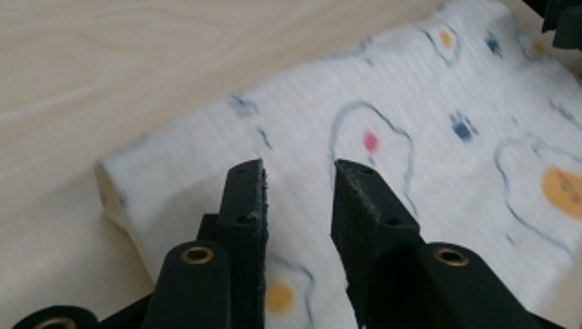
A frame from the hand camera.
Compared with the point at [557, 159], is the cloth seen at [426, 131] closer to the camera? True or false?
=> True
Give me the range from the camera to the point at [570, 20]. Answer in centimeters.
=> The point at [570, 20] sits about 21 centimeters away.
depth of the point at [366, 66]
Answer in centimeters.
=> The depth is 19 centimeters.
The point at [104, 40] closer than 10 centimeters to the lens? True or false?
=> False
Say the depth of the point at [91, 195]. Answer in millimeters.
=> It's 126 millimeters away.
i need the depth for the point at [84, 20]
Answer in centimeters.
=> The camera is 16 centimeters from the point at [84, 20].
